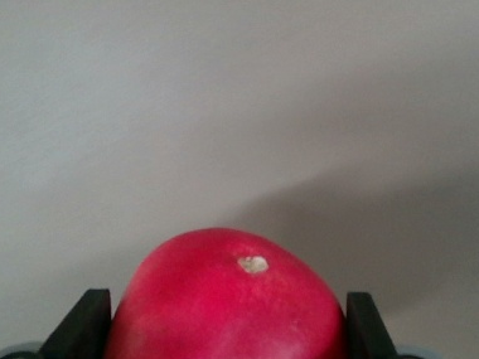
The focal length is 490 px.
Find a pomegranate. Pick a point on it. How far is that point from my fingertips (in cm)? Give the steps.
Where the fingertips would meet: at (232, 310), depth ≈ 16.4 cm
Pomegranate: at (226, 344), depth ≈ 12.5 cm
Ahead = object depth - fingertip depth = 12.5 - 16.4 = -3.9 cm
Right of the fingertips ≈ 0.1 cm
Down from the fingertips ≈ -0.5 cm
Straight-line distance = √(ahead² + right² + down²) = √((-3.9)² + 0.1² + (-0.5)²) = 3.9 cm
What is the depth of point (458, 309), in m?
0.26
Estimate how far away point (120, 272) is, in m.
0.26
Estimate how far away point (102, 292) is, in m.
0.15
